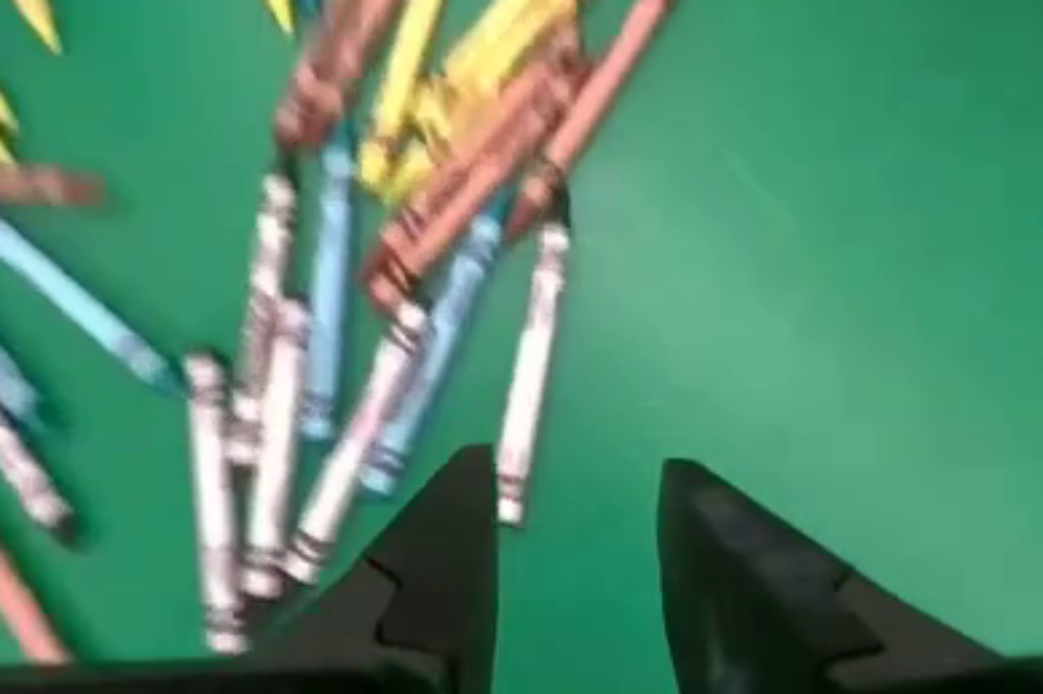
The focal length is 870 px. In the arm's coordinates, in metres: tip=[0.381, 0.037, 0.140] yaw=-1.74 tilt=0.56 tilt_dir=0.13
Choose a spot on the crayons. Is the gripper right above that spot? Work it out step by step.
Crayons: at (333, 274)
Going straight down, the gripper lands at: (624, 500)
Gap right in the image ≈ -0.082 m
Gap up in the image ≈ 0.066 m
Image right, in the arm's axes = (cos(yaw), sin(yaw)) = (cos(-1.74), sin(-1.74)) = (-0.168, -0.986)
Image up, in the arm's axes = (-sin(yaw), cos(yaw)) = (0.986, -0.168)
Move = gap right × image right + gap up × image up = -0.082 × (-0.168, -0.986) + 0.066 × (0.986, -0.168) = (0.079, 0.070) m
Target = tip + move = (0.381, 0.037) + (0.079, 0.070) = (0.460, 0.107) m
Length of the move = √(0.079² + 0.070²) = 0.106 m
Lined up (within 0.02 m)? 0.106 ≥ 0.02, so no
